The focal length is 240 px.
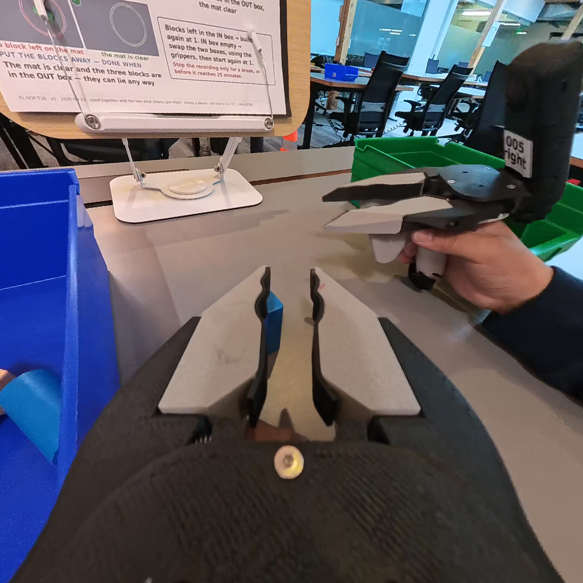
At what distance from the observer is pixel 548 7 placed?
4888 mm

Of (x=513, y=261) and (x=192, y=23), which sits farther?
(x=192, y=23)

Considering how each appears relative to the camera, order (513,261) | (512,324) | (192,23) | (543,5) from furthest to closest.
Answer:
1. (543,5)
2. (192,23)
3. (512,324)
4. (513,261)

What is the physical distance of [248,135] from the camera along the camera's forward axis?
0.326 meters

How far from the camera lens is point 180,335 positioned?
8.6 cm

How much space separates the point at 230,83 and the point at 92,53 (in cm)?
13.3

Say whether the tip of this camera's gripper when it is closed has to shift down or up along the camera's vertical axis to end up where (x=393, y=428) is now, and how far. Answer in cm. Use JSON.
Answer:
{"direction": "down", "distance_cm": 4.8}

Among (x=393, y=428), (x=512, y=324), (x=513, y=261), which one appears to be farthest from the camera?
(x=512, y=324)

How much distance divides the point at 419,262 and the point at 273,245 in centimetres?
18.5

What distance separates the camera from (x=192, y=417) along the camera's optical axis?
62 millimetres

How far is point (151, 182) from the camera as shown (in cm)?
42.7

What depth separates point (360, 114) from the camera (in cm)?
258.4

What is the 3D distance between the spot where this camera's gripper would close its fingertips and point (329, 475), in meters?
0.117

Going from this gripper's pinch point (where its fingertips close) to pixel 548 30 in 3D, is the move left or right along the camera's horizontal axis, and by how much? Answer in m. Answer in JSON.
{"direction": "right", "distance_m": 5.211}

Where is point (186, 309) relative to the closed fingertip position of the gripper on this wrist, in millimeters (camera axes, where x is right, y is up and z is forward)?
(-107, -33, 97)

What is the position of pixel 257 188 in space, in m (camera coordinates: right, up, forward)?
(-0.066, 0.199, 0.471)

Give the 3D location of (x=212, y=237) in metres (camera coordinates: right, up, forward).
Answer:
(-0.110, 0.075, 0.341)

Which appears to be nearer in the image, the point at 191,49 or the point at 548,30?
the point at 191,49

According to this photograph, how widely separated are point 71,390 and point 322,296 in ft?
0.333

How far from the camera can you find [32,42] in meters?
0.211

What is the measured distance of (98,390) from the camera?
121 mm

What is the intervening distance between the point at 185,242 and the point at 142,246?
0.051m

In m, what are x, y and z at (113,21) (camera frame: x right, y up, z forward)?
(-0.167, 0.252, 0.228)

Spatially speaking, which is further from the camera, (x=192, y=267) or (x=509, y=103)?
(x=192, y=267)

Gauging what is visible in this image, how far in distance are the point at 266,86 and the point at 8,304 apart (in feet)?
1.205

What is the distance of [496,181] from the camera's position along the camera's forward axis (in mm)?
206

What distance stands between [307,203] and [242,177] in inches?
5.89
